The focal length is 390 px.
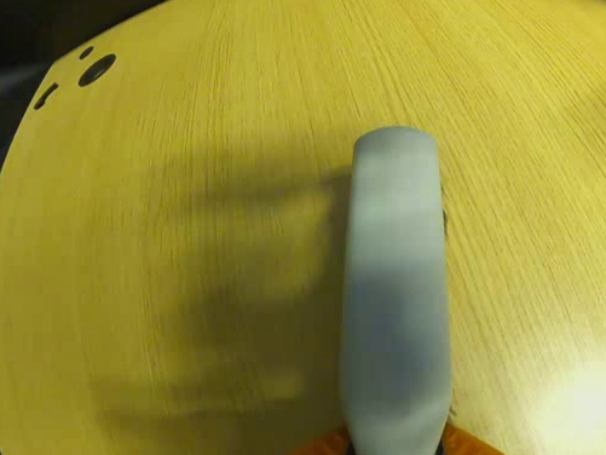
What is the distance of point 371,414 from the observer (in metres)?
0.099

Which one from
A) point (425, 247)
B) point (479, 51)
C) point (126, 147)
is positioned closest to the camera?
point (425, 247)

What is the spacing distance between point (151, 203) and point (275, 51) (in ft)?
0.542

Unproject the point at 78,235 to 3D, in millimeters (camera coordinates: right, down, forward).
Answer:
(-177, 3, 266)

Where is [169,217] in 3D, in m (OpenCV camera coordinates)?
(-0.088, -0.008, 0.243)

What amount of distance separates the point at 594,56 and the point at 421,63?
13.7cm

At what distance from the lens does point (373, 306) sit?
11.4cm

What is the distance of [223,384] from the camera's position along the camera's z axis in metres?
0.186

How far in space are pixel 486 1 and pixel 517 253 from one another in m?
0.262

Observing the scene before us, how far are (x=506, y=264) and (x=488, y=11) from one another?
248 millimetres

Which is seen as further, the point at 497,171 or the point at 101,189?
the point at 101,189

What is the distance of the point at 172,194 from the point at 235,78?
0.117 m

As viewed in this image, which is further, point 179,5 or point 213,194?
point 179,5

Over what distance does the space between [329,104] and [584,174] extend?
0.543 feet

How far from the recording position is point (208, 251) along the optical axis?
0.731 feet

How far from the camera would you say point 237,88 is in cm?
27.9

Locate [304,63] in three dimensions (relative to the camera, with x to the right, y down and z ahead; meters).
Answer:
(-0.005, -0.140, 0.270)

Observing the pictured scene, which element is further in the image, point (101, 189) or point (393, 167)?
point (101, 189)

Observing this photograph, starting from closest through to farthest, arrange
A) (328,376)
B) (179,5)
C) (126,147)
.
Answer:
(328,376) < (126,147) < (179,5)

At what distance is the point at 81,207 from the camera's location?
0.277m

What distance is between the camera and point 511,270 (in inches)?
6.52

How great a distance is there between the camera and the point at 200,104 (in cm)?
28.4

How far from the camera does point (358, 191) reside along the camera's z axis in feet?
0.456
